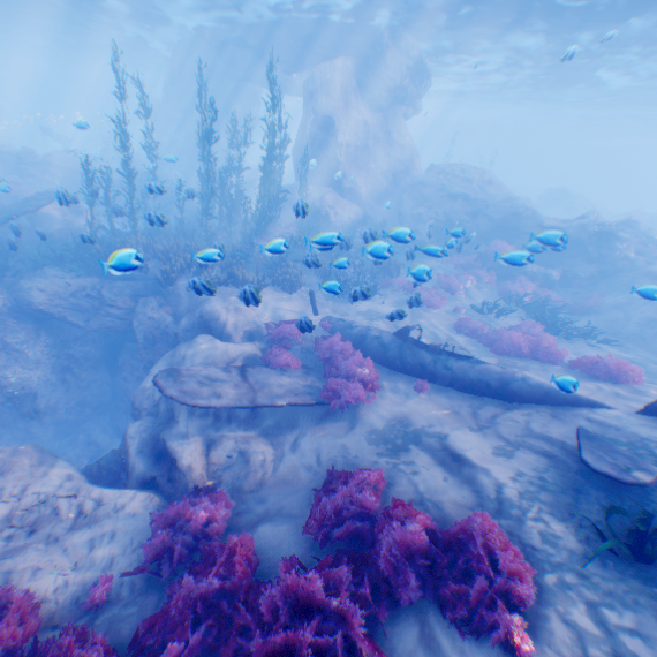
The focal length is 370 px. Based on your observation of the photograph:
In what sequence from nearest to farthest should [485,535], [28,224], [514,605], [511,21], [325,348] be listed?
[514,605] < [485,535] < [325,348] < [28,224] < [511,21]

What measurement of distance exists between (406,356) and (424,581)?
6306 millimetres

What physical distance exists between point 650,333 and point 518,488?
43.9 ft

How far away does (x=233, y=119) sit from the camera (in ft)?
60.8

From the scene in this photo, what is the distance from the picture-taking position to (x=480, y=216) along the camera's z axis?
822 inches

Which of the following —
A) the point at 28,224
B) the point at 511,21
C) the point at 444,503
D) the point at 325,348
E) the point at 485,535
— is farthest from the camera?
the point at 511,21

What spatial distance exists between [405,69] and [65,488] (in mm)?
27713

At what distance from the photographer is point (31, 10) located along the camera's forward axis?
2708cm

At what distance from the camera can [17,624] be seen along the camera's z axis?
427 centimetres

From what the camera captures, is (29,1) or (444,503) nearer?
(444,503)

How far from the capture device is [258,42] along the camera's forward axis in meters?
24.3

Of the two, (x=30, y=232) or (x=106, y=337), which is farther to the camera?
(x=30, y=232)

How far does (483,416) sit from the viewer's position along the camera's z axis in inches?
312

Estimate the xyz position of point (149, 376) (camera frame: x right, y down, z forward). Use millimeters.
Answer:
(-4965, 1305, 10030)

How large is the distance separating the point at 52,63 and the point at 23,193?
2175 inches

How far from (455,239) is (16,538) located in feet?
37.5

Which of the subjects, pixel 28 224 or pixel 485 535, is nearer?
pixel 485 535

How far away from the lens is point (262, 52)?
2501cm

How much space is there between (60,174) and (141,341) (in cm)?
2000

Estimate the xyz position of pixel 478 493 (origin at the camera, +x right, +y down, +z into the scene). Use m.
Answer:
(2.25, 2.48, 5.74)

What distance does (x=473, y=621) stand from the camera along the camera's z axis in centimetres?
395

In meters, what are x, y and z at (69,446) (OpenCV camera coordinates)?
(-9.96, 4.52, 13.90)

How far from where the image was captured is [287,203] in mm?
22856
